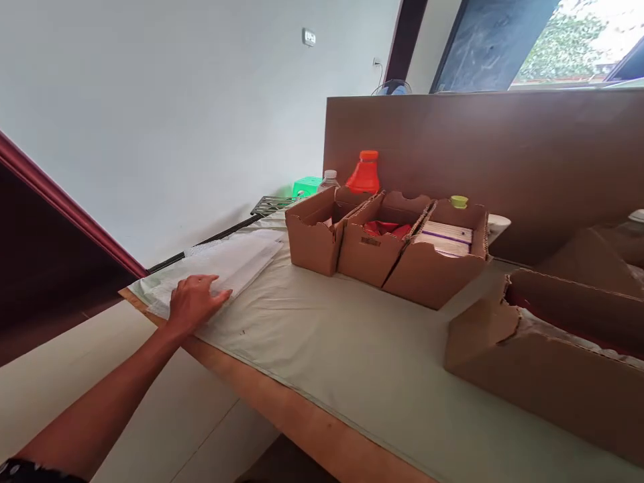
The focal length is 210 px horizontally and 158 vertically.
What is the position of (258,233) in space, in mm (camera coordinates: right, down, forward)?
(-190, -30, 614)

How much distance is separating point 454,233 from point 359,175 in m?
0.275

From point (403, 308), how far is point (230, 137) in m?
1.972

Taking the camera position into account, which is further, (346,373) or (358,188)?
(358,188)

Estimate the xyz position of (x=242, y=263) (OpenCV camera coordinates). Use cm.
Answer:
(-18.5, 6.8, 48.0)

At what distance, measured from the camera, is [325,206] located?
1.719 feet

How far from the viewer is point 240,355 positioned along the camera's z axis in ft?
1.092

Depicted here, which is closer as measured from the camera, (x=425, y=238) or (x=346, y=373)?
(x=346, y=373)

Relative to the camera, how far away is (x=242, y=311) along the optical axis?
403 millimetres

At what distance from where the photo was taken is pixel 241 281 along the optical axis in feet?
1.488

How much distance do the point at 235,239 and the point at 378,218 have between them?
40.9 centimetres

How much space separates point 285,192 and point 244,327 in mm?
1480

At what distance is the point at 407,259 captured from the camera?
377 mm

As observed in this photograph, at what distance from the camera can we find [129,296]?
43.2 cm

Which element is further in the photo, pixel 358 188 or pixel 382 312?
pixel 358 188

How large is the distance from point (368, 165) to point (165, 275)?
598mm

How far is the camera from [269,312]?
402 mm

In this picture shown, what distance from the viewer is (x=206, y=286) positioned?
0.367 metres

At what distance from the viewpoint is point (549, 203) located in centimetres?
79.7

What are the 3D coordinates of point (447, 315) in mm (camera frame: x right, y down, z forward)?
(239, 186, 424)

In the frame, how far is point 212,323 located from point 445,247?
48.0cm
